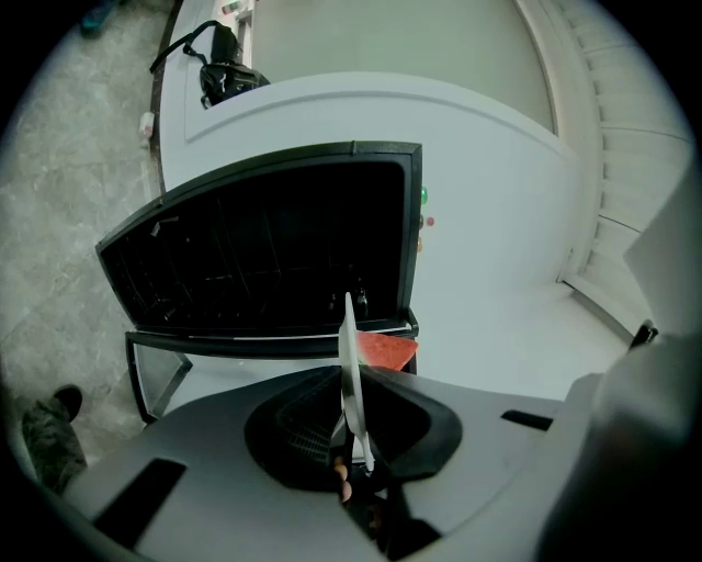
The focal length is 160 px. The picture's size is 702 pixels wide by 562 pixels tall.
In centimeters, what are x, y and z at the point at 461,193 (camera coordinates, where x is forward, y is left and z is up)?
(49.3, -39.7, 32.1)

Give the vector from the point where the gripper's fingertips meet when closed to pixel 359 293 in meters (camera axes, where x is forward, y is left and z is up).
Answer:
(0.311, -0.013, 0.025)

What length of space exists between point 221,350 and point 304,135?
0.655 meters

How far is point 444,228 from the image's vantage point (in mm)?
559

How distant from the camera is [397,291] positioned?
34.9 centimetres

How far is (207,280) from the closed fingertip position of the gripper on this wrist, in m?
0.846

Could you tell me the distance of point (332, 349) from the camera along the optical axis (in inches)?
13.20

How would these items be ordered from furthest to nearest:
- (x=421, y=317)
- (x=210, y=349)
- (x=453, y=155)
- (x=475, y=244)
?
(x=421, y=317)
(x=475, y=244)
(x=453, y=155)
(x=210, y=349)

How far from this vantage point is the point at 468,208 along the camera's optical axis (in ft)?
1.704

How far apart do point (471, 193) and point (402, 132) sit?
0.330 meters

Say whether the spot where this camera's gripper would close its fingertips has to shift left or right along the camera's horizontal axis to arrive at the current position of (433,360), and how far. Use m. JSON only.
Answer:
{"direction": "right", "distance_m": 0.325}

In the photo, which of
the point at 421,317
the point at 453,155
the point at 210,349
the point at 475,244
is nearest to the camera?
the point at 210,349

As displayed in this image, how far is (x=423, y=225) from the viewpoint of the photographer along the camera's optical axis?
535 millimetres

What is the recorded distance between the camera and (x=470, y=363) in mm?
547

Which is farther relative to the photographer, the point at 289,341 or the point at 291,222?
the point at 291,222

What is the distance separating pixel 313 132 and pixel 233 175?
0.352 meters

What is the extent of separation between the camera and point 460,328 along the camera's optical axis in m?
0.687

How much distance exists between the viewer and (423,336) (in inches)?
27.21

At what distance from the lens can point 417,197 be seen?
0.835 ft

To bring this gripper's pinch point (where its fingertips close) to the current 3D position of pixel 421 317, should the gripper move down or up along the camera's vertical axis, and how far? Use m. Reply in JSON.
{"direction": "down", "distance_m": 0.119}

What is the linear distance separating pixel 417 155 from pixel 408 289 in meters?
0.256

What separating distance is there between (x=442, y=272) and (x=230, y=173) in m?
0.750

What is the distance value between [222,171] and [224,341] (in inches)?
14.70

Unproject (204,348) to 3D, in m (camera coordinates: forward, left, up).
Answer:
(0.334, 0.384, -0.174)

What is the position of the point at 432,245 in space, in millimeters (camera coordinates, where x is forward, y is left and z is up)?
(587, -311, 141)

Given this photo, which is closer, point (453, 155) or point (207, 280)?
point (453, 155)
